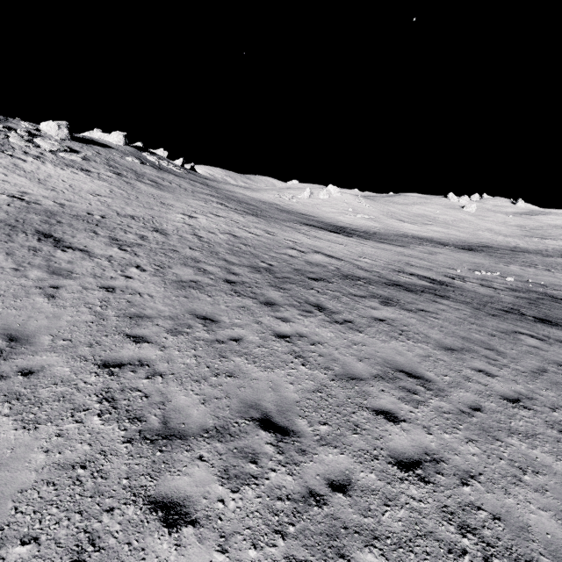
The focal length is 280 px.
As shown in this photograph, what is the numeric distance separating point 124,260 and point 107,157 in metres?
35.0

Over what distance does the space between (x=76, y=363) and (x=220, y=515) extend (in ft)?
13.6

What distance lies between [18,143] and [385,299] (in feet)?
123

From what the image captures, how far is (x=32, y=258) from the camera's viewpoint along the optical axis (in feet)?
33.0

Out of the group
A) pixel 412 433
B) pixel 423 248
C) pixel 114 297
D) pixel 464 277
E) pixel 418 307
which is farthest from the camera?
pixel 423 248

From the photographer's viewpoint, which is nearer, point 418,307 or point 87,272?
point 87,272

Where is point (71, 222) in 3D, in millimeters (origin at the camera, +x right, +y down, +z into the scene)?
(-11180, -3117, 15000)

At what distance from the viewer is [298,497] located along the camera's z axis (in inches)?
153

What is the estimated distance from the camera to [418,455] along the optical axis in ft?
16.0

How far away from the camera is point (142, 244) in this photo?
45.1ft

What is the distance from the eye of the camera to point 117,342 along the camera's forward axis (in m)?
6.50

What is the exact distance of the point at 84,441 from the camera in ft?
13.7

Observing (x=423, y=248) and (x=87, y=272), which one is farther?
(x=423, y=248)

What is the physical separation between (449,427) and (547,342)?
8.45 metres

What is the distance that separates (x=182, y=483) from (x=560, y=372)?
10.9 m

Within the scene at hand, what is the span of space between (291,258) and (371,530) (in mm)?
13255

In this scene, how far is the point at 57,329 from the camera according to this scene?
657cm

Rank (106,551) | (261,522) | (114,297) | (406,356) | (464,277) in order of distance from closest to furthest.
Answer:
1. (106,551)
2. (261,522)
3. (406,356)
4. (114,297)
5. (464,277)

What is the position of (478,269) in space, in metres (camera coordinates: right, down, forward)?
(16.59, -1.00, 23.64)

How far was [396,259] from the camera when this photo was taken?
2172 centimetres

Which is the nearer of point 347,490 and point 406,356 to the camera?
point 347,490

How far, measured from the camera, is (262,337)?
7.68 meters

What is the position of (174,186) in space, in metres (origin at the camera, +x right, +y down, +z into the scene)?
(-13.32, -11.79, 35.09)
